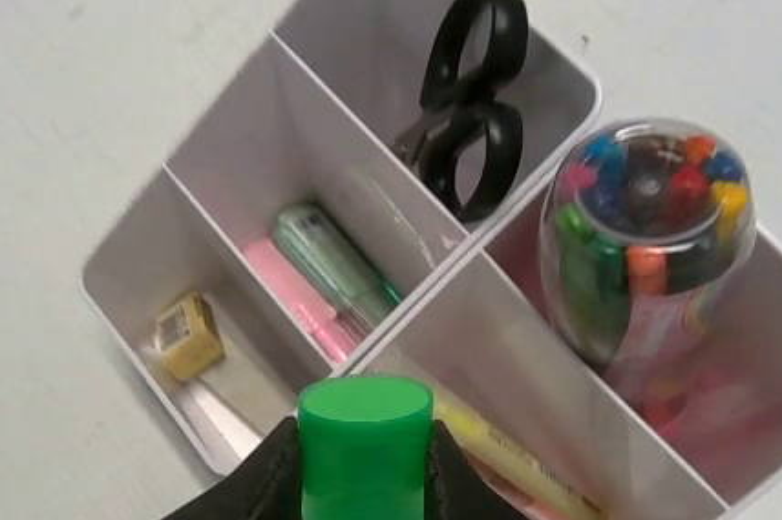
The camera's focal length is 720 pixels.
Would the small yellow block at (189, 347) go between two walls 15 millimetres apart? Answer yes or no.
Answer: No
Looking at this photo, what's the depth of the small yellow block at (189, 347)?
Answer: About 280 millimetres
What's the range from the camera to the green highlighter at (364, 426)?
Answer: About 130 millimetres
